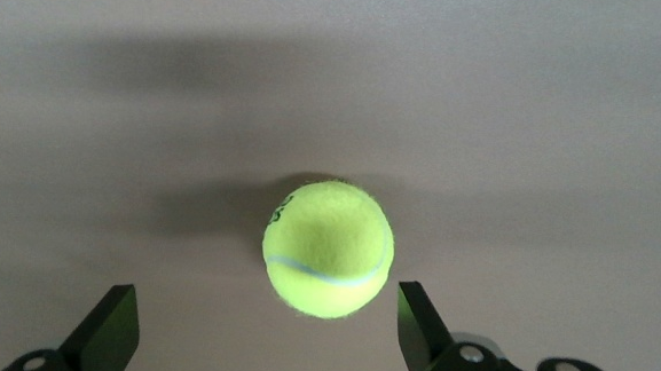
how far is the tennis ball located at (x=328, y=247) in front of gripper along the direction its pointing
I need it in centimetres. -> ~4.4 cm
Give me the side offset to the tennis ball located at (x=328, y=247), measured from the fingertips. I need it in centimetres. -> right: 2.6 cm
